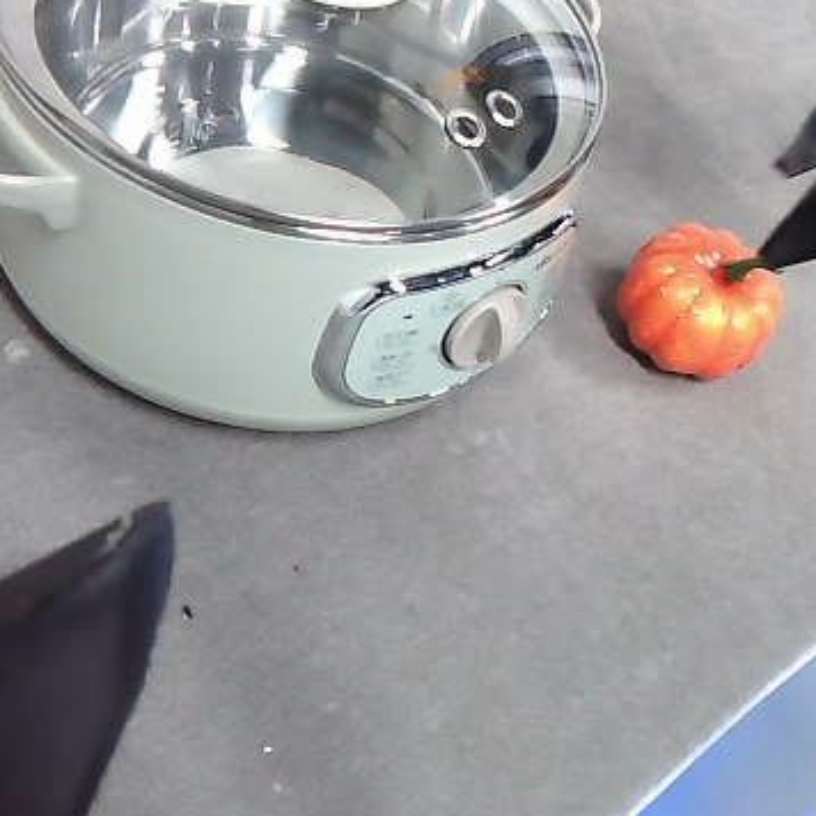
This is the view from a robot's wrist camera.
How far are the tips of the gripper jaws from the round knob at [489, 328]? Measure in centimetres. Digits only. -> 26.7
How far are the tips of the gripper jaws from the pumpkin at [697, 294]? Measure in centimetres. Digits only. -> 38.6
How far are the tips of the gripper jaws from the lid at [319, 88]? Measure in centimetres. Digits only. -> 42.1
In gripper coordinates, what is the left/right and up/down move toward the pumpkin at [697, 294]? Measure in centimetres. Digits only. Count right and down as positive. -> 8.3, 9.4
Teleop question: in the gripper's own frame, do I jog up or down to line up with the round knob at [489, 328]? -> down
